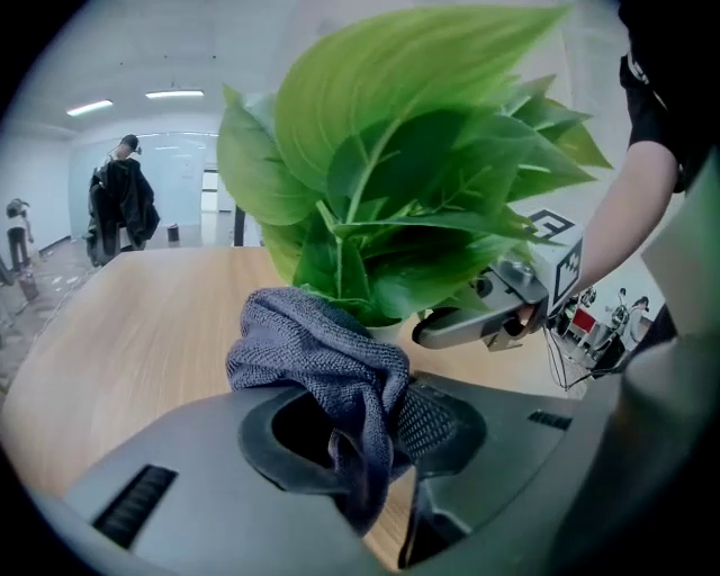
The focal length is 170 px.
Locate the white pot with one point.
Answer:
(388, 329)

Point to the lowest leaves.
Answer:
(394, 191)

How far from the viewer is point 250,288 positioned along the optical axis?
0.303m

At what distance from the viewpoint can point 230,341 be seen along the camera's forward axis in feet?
0.616

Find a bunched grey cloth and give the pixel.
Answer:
(325, 359)
